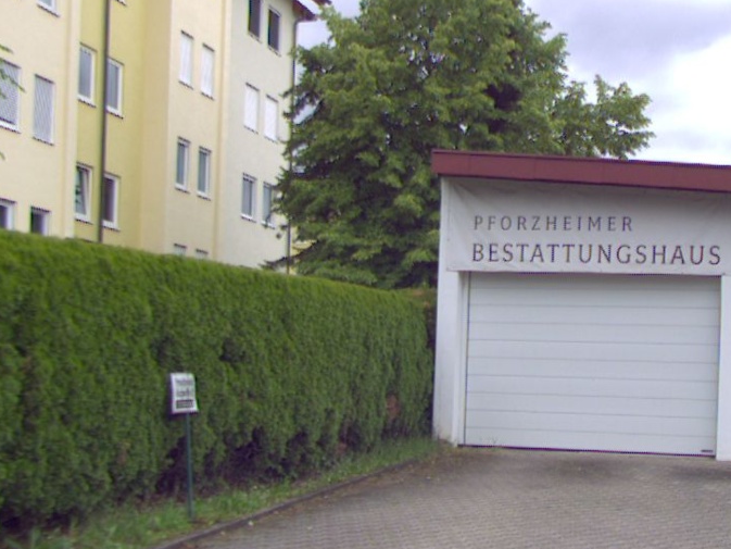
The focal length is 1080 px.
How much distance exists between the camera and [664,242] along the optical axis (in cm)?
1479

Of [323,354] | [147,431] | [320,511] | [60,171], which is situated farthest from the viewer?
[60,171]

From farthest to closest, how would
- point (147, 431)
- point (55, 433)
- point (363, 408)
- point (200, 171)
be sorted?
1. point (200, 171)
2. point (363, 408)
3. point (147, 431)
4. point (55, 433)

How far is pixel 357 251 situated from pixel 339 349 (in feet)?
41.4

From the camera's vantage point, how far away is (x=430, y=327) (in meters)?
15.8

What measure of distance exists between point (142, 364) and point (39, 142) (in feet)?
58.0

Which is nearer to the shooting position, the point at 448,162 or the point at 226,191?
the point at 448,162

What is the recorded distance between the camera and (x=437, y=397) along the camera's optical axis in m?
15.6

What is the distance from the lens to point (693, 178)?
14.2 metres

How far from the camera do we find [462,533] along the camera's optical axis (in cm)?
848

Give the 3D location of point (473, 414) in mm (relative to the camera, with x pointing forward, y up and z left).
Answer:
(15736, -1983, -1604)

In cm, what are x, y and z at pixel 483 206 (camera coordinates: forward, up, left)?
(1567, 95, -173)

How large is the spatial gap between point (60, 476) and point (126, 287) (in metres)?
1.45

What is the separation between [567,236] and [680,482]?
4317mm

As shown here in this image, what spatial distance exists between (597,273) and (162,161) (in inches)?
648

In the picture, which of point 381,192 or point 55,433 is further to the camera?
point 381,192

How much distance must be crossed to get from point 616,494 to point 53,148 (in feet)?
57.7

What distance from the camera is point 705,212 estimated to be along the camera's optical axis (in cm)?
1468

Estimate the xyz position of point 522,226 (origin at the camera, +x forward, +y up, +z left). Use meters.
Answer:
(15.44, 0.66, -2.27)

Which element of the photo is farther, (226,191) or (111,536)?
(226,191)

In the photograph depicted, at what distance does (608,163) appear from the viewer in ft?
47.8

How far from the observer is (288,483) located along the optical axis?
10.5 metres

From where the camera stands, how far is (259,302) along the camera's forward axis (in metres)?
9.98
